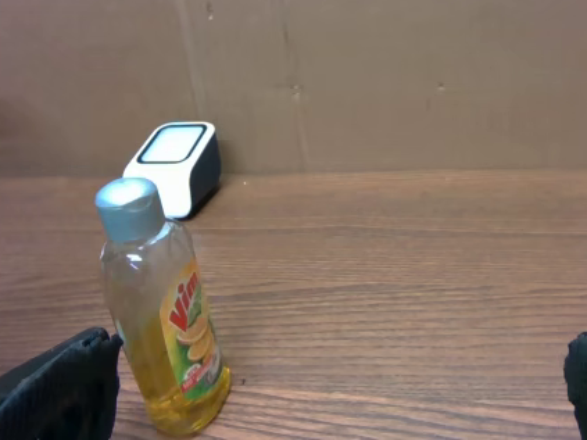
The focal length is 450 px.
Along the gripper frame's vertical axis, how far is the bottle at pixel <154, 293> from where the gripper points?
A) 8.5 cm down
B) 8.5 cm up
A

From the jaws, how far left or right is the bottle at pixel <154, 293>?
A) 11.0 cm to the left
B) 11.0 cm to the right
A

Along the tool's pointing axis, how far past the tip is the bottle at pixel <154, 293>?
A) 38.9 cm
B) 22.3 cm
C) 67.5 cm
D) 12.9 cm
D

